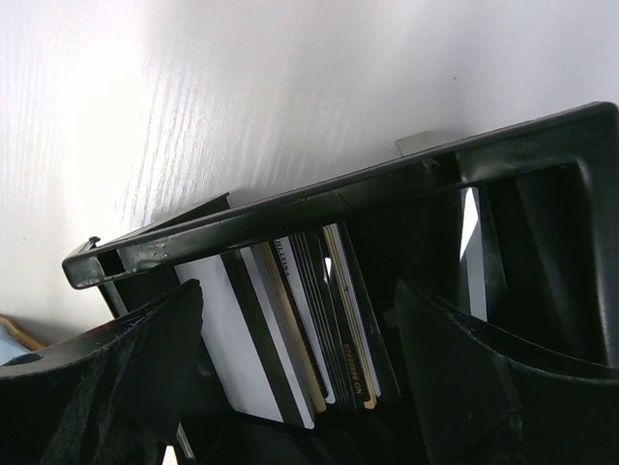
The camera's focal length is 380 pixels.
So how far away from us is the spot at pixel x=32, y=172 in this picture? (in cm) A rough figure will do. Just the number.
19

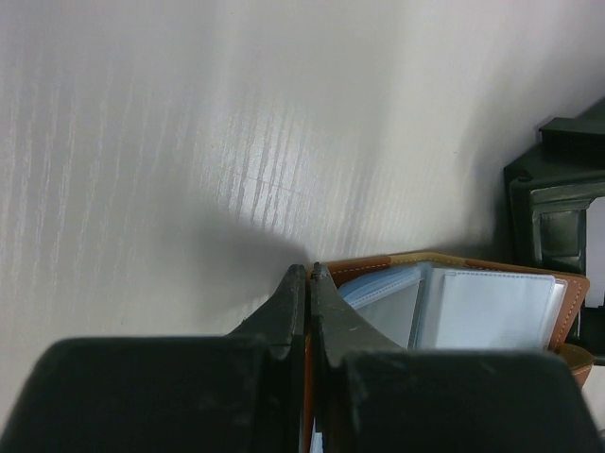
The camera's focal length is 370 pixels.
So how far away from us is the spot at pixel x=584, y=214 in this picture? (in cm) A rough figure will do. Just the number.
17

